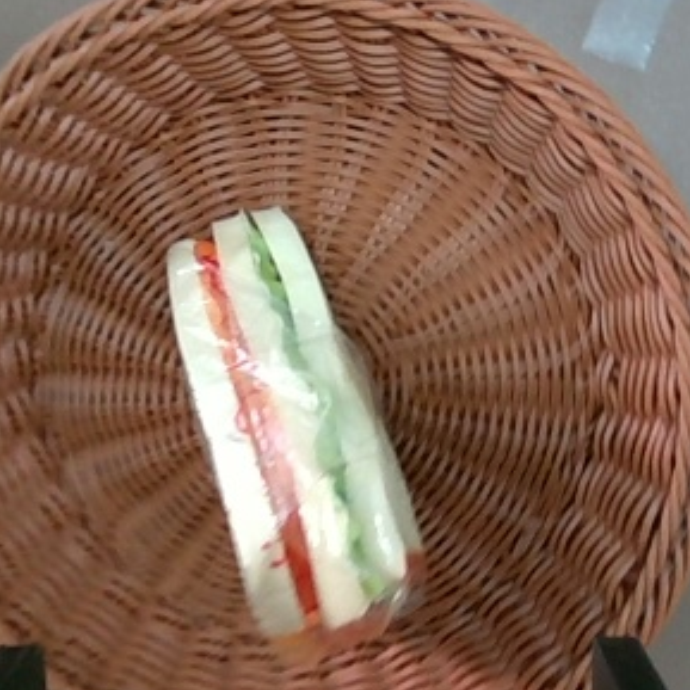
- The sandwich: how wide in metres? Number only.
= 0.051
